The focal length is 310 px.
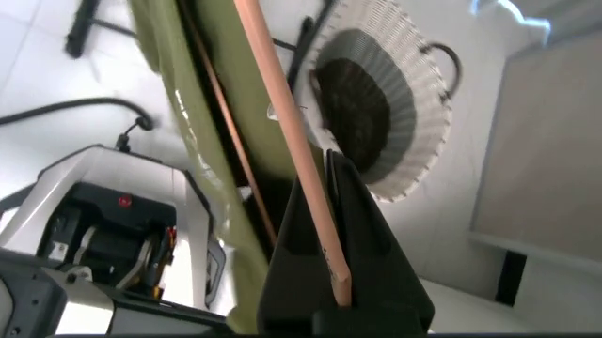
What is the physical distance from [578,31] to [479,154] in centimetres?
63.0

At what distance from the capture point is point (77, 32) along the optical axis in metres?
0.999

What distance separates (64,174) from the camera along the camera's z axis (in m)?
0.768

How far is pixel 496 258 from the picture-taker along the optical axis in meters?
1.299

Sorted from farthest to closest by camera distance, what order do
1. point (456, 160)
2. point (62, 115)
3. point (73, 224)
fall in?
point (456, 160), point (62, 115), point (73, 224)

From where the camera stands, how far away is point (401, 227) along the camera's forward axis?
1221 mm

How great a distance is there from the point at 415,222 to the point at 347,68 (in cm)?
66.7

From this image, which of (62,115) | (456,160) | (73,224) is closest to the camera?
(73,224)

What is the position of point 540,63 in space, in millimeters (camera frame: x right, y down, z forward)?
(955, -414, 1205)

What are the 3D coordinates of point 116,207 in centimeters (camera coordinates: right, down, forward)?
(-49.1, 10.9, 80.2)

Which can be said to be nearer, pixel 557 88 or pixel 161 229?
pixel 161 229

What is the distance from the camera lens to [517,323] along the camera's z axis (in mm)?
1027

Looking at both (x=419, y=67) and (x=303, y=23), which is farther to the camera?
(x=303, y=23)

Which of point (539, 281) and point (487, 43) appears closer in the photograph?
point (539, 281)

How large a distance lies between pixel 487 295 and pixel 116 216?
4.726 feet

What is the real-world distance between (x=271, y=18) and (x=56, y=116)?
0.814 m

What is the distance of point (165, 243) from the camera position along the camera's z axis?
2.827 ft

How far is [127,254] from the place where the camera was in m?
0.822

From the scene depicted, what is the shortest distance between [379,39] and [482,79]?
72.1 cm

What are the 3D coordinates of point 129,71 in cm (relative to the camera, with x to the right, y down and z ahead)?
(-59.6, -33.2, 105.1)

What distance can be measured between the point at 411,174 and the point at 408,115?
22.9cm

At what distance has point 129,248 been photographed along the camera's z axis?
0.828m

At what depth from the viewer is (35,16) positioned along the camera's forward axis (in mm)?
999
